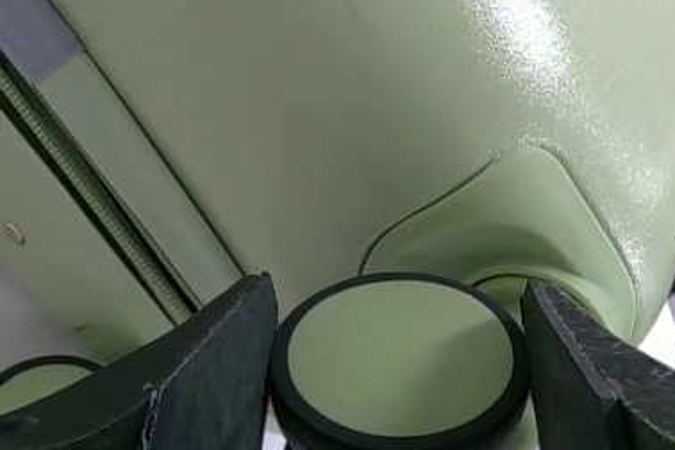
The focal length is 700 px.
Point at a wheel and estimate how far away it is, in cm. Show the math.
Location: (399, 368)
Endpoints: (270, 383), (527, 383)
Size in pixels = 527 − 270 = 257 px
Real size ≈ 4.8 cm
Distance = focal length × real size / size in pixels = 700 × 4.8 / 257 = 13.1 cm
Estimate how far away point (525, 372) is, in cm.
13.5
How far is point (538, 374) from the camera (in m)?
0.135
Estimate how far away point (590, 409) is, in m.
0.092
